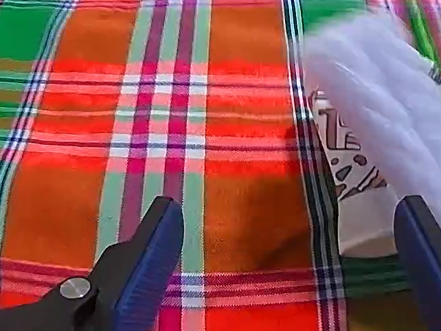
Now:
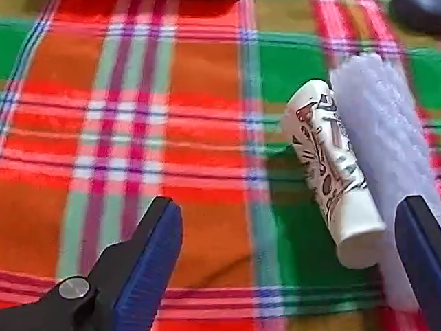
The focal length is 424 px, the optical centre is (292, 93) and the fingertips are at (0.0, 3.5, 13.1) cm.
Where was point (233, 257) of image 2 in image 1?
[288, 235]
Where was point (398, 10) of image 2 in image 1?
out of view
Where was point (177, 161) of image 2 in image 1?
[220, 134]
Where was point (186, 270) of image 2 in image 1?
[235, 253]
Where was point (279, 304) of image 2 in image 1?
[337, 285]
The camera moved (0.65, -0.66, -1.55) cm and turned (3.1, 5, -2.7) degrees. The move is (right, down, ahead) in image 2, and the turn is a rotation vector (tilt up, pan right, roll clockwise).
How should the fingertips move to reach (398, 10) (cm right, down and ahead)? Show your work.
Same point in image 1: out of view, so can't triangulate
Depth by eye ≈ 31.9 cm
Right of the camera ≈ 8.3 cm
Down from the camera ≈ -6.5 cm
Offset = (right, down, depth) − fingertips = (8.3, -6.5, 31.9) − (0.0, 3.5, 13.1) = (8.3, -10.0, 18.8) cm
Would the fingertips close on that exact spot? no
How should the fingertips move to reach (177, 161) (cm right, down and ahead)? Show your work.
Same point in image 1: (220, 134)
Lens distortion: small
With the camera's turn undone = (220, 134) rotated by (-3.1, -5, 2.7) degrees = (178, 154)
Shift in y = 154 − 161 = -7 px, too small to triangulate
Depth by eye ≈ 19.3 cm
Right of the camera ≈ -5.4 cm
Down from the camera ≈ 3.2 cm
Offset = (right, down, depth) − fingertips = (-5.4, 3.2, 19.3) − (0.0, 3.5, 13.1) = (-5.4, -0.3, 6.2) cm
Would the fingertips close on that exact spot? no
